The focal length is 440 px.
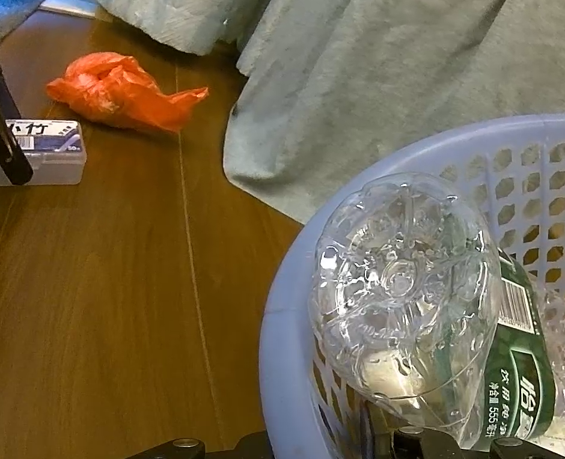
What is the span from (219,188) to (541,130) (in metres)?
0.329

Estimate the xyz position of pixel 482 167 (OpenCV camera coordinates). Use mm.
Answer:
(81, -28, 168)

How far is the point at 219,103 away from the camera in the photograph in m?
0.588

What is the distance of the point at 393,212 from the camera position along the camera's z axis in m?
0.142

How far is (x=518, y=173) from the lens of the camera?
0.547 ft

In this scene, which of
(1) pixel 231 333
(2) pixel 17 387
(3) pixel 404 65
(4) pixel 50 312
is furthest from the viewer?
(3) pixel 404 65

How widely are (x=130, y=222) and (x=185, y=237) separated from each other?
0.048 meters

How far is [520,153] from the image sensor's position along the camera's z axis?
163 millimetres

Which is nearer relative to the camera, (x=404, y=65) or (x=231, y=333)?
(x=231, y=333)

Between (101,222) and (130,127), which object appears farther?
(130,127)

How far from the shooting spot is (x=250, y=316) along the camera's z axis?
32.9 centimetres

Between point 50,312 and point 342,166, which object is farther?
point 342,166

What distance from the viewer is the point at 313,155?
1.443 ft

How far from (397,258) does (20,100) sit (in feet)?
1.474

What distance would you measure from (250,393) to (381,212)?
0.182m

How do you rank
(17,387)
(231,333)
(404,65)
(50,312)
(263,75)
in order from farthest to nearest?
(263,75) → (404,65) → (231,333) → (50,312) → (17,387)

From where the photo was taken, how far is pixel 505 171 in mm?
167

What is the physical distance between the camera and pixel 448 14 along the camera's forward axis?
0.348 metres

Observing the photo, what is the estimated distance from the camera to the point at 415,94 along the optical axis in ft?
1.271

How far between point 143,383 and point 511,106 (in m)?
0.372

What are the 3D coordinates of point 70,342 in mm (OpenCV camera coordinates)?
(-133, 64, 246)

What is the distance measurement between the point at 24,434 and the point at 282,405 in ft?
0.610

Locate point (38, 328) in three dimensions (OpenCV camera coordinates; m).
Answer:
(-0.153, 0.055, 0.242)
